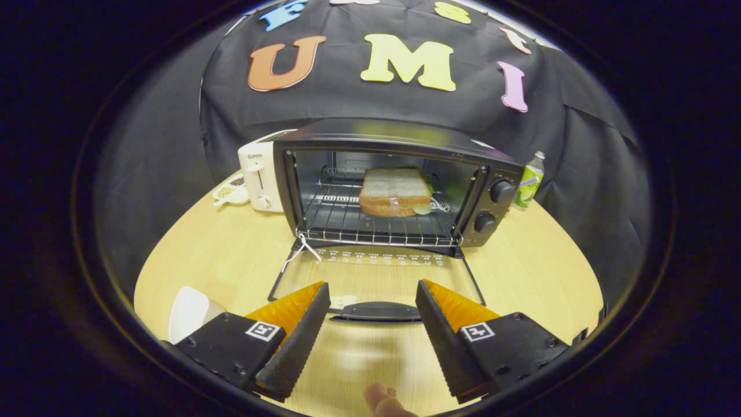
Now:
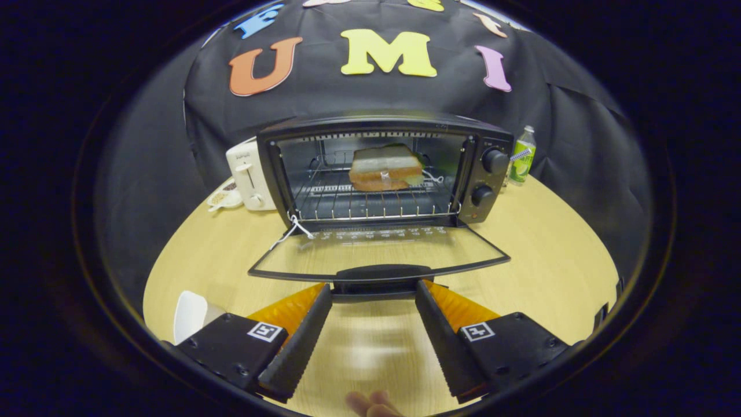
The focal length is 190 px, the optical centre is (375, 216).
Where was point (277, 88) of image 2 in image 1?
[295, 87]
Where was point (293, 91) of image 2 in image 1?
[310, 92]
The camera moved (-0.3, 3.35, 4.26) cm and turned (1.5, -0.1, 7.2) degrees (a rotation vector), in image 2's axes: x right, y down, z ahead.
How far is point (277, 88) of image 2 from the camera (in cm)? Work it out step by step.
Match in image 1: (295, 87)
Lens distortion: too large to triangulate
Estimated depth ≈ 41.4 cm
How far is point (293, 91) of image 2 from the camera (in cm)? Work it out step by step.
Match in image 1: (310, 92)
Lens distortion: too large to triangulate
Estimated depth ≈ 43.2 cm
